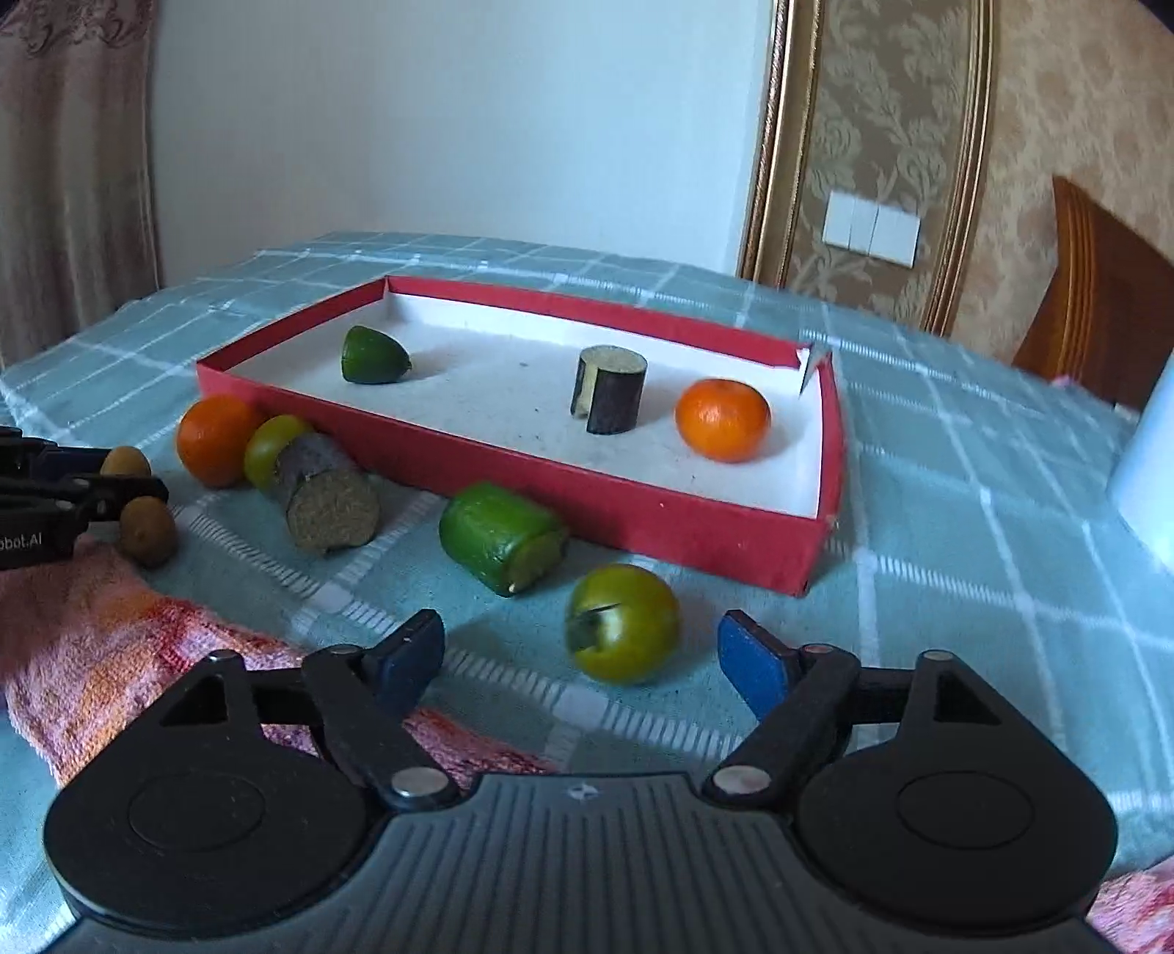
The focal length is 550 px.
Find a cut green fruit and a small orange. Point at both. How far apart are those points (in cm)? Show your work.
Cut green fruit: at (499, 534), depth ≈ 16.3 cm
Small orange: at (723, 419), depth ≈ 24.0 cm
Offset in the image plane ≈ 9.9 cm
Depth offset = 24.0 − 16.3 = 7.7 cm
Total distance = √(offset in the image plane² + depth offset²) = √(9.9² + 7.7²) = 12.5 cm
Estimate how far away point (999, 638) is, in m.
0.171
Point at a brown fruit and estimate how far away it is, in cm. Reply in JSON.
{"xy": [148, 538], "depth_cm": 15.5}
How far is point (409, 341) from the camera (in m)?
0.350
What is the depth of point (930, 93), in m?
0.574
